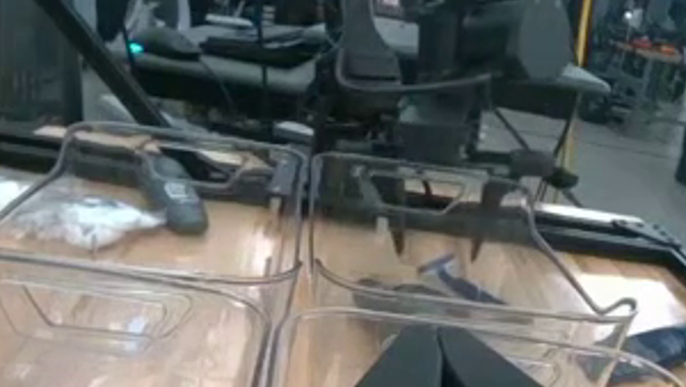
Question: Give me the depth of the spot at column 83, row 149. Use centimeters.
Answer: around 77.5 cm

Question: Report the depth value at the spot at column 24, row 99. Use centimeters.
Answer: around 89.4 cm

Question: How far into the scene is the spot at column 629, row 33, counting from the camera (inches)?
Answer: around 208.6 in

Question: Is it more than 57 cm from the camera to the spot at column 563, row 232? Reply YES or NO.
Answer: YES

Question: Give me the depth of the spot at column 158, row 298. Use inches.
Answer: around 12.7 in

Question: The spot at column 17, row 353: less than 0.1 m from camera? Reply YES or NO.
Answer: NO

